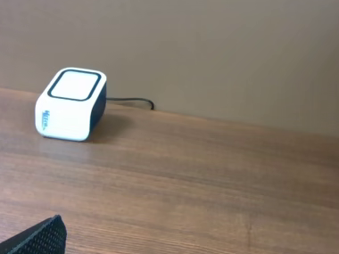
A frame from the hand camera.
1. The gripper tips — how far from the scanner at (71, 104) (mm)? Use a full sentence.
From the fingertips, the distance to the scanner at (71, 104) comes to 430 mm.
